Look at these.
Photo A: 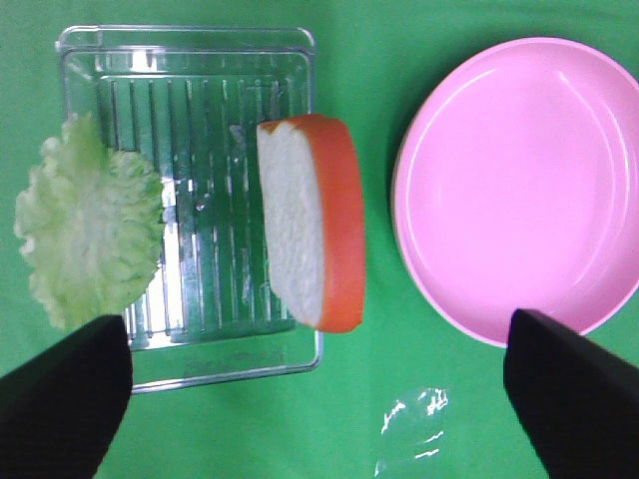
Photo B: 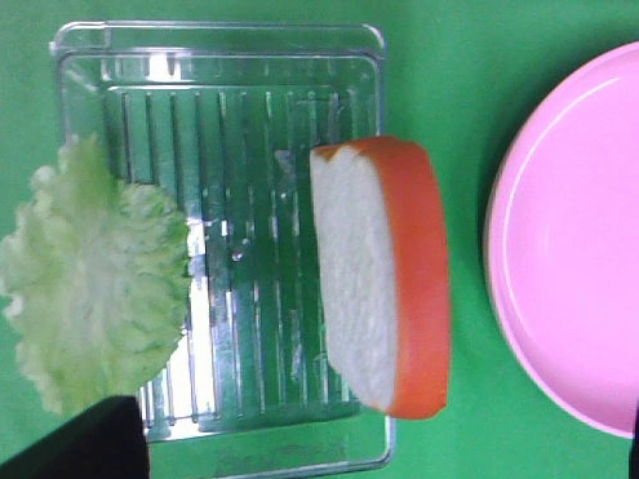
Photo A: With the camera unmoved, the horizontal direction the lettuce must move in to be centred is right.
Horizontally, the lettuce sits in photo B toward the left.
